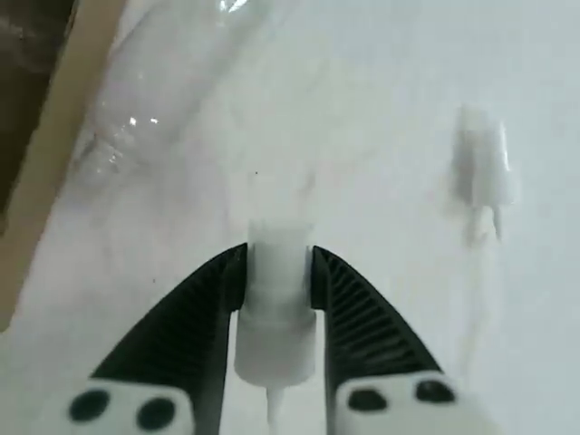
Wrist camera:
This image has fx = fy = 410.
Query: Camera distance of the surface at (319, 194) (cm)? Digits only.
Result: 22.2
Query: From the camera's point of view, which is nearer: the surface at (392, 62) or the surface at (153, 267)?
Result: surface at (153, 267)
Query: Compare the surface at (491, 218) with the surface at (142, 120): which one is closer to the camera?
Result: surface at (142, 120)
